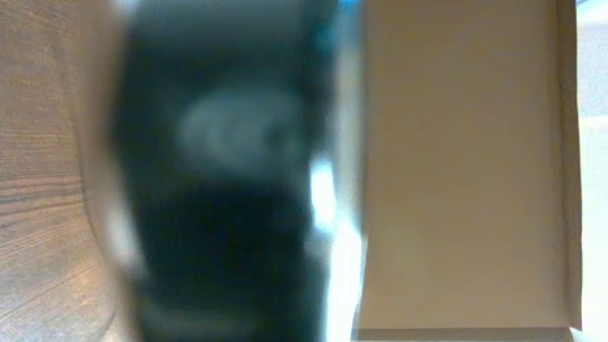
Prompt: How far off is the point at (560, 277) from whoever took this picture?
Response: 91 cm

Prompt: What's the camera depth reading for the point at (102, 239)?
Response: 46 cm

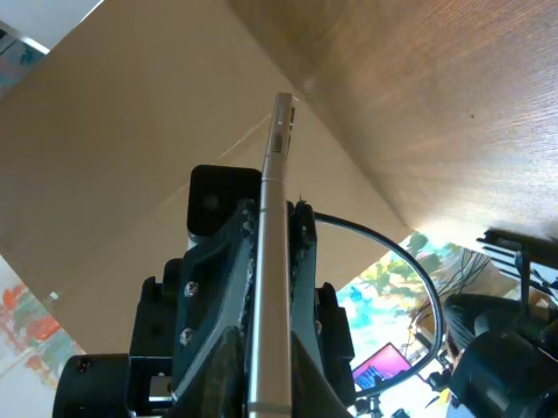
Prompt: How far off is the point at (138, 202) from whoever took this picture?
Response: 82 cm

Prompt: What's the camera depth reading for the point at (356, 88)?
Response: 54 cm

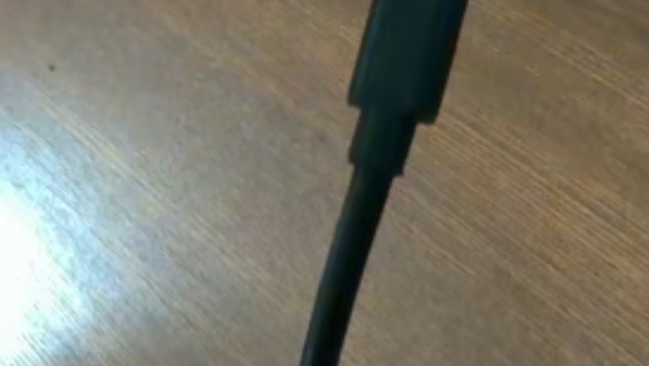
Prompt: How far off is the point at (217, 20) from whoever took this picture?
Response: 37 cm

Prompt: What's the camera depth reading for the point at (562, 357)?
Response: 28 cm

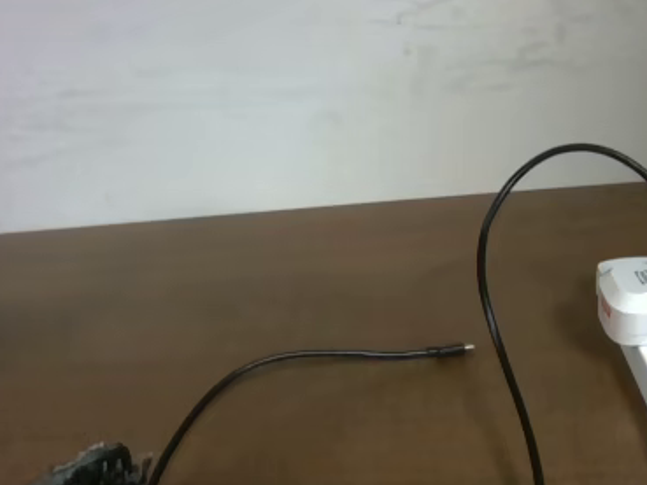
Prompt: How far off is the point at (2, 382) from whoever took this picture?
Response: 44 cm

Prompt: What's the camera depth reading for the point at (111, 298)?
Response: 53 cm

